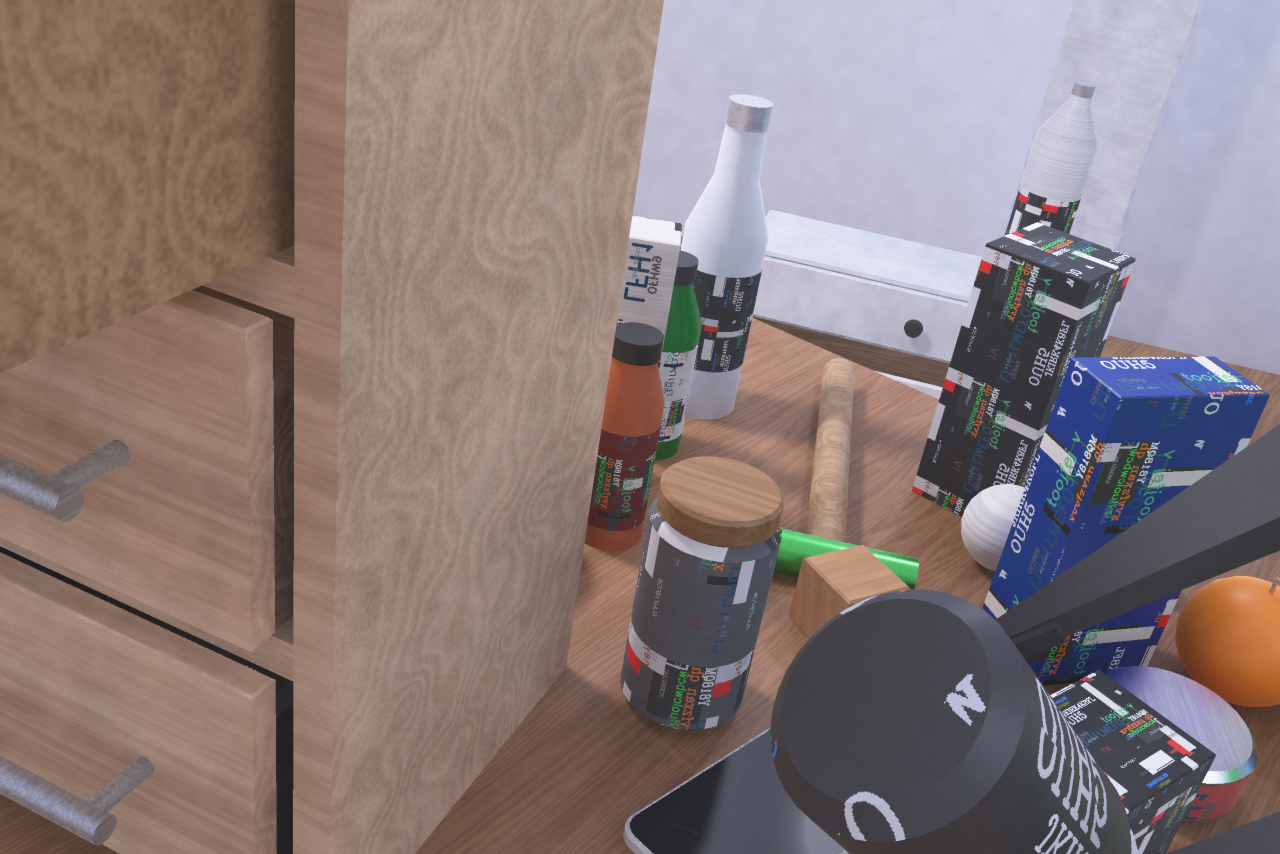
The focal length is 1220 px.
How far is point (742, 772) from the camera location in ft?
1.93

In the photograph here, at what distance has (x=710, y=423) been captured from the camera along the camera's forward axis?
0.90 metres

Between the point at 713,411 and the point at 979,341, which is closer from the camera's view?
the point at 979,341

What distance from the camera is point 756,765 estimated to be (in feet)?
1.95

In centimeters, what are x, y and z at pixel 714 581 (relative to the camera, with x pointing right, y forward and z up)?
(3.5, 56.7, -7.2)

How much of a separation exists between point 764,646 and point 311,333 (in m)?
0.41

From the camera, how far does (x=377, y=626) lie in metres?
0.42

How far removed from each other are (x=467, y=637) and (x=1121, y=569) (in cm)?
27.4

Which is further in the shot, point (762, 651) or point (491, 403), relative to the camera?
point (762, 651)

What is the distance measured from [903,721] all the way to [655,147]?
305.8 cm

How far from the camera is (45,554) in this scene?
16.78 inches

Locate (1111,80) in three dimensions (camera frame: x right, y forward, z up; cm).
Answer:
(97.3, 251.3, 71.5)

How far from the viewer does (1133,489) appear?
2.061ft

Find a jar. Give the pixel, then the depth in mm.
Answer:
(701, 591), 570 mm

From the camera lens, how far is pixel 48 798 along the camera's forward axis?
1.408ft

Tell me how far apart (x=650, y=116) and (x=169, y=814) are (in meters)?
2.90

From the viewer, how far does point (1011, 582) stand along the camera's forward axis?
2.228 feet

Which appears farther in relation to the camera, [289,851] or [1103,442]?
[1103,442]
